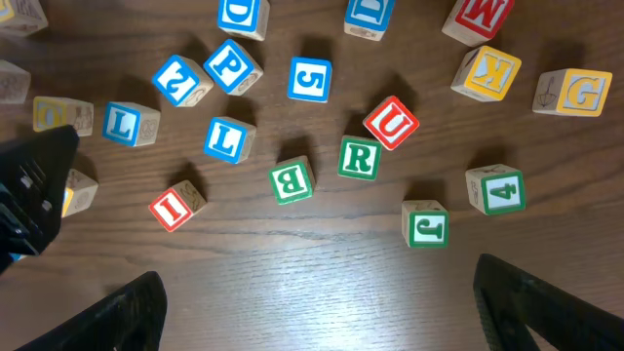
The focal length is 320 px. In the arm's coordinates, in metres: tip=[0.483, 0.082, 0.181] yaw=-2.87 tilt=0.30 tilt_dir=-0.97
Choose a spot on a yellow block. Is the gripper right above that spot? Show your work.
Yellow block: pixel (586, 83)
Going straight down, the gripper lands at: (330, 183)
Gap right in the picture: about 0.176 m
Gap up in the picture: about 0.081 m
Picture right, in the arm's axes = (cos(yaw), sin(yaw)) = (cos(-2.87), sin(-2.87)) = (-0.963, -0.268)
Picture up, in the arm's axes = (-sin(yaw), cos(yaw)) = (0.268, -0.963)
Move = gap right * picture right + gap up * picture up = 0.176 * (-0.963, -0.268) + 0.081 * (0.268, -0.963) = (-0.148, -0.125) m
Goal = tip + move = (0.483, 0.082) + (-0.148, -0.125) = (0.335, -0.043) m
Length of the move = sqrt((-0.148)^2 + (-0.125)^2) = 0.194 m
Lined up (within 0.02 m)? 0.194 >= 0.02, so no
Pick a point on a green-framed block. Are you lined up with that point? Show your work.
Green-framed block: pixel (361, 149)
Going straight down, the gripper lands at: (330, 183)
Gap right in the picture: about 0.023 m
Gap up in the picture: about 0.032 m
Picture right, in the arm's axes = (cos(yaw), sin(yaw)) = (cos(-2.87), sin(-2.87)) = (-0.963, -0.268)
Picture up, in the arm's axes = (-sin(yaw), cos(yaw)) = (0.268, -0.963)
Move = gap right * picture right + gap up * picture up = 0.023 * (-0.963, -0.268) + 0.032 * (0.268, -0.963) = (-0.014, -0.037) m
Goal = tip + move = (0.483, 0.082) + (-0.014, -0.037) = (0.469, 0.045) m
Length of the move = sqrt((-0.014)^2 + (-0.037)^2) = 0.040 m
Lined up (within 0.02 m)? 0.040 >= 0.02, so no
